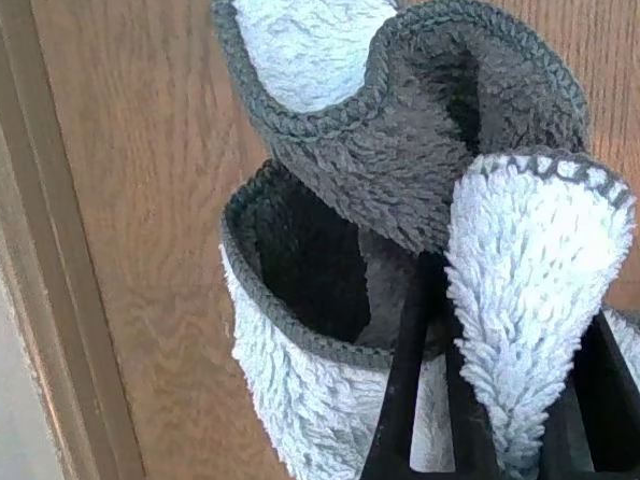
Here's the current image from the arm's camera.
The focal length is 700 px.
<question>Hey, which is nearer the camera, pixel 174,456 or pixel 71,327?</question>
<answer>Pixel 71,327.</answer>
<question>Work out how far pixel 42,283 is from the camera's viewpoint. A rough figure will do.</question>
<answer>0.46 m.</answer>
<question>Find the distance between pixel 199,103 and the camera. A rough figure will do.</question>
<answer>0.47 m.</answer>
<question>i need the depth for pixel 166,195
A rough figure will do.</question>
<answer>0.50 m.</answer>
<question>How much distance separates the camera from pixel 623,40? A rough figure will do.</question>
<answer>0.42 m.</answer>
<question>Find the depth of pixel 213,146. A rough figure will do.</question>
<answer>0.48 m.</answer>
